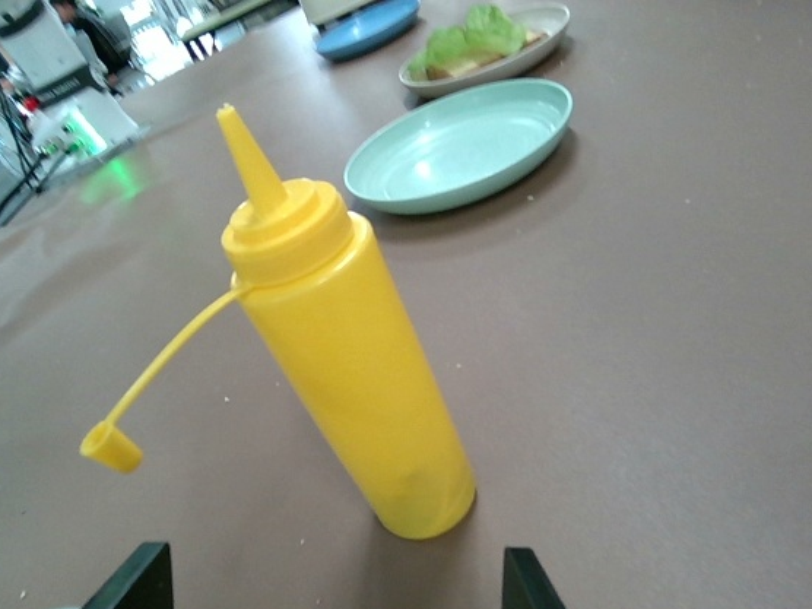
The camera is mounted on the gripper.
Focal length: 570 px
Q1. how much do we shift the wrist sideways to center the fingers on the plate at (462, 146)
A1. 8.7 cm right.

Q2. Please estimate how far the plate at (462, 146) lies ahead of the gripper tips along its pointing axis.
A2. The plate at (462, 146): 36.4 cm.

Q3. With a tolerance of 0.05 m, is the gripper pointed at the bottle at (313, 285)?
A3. No.

